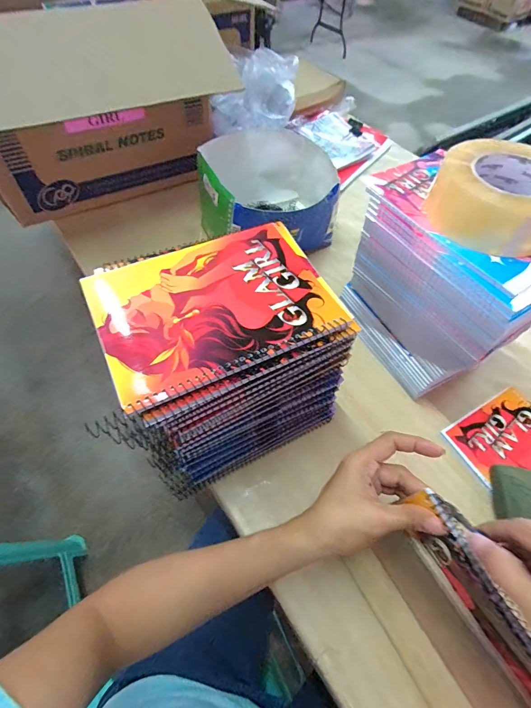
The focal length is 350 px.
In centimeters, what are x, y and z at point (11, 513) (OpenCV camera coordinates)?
(-97.3, 61.1, 132.7)

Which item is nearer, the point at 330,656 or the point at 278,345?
the point at 278,345

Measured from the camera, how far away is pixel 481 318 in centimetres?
34.2

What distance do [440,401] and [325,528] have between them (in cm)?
31.8

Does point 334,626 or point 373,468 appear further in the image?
point 334,626

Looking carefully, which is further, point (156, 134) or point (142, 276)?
point (156, 134)

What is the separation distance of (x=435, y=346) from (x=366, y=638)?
324 millimetres

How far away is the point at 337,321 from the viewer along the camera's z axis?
0.294 meters

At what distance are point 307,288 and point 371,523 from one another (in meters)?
0.206

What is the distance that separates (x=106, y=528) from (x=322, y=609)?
124.1 cm

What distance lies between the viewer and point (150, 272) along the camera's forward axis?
1.037ft

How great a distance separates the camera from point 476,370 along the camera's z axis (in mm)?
547

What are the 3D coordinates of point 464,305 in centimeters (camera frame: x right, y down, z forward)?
(20.3, -4.9, 35.4)

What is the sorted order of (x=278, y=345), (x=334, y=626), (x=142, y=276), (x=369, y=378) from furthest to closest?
(x=369, y=378) > (x=334, y=626) > (x=142, y=276) > (x=278, y=345)

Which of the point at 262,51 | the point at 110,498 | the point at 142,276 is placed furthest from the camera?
the point at 110,498

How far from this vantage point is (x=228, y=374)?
0.865 feet

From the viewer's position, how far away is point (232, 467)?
1.387ft

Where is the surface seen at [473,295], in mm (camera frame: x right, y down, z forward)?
(204, -58, 339)

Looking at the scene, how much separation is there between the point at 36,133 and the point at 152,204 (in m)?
0.254

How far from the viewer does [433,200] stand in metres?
0.370

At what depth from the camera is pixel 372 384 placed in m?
0.521

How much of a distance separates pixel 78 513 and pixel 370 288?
4.627 ft

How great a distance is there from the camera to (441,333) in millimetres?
405
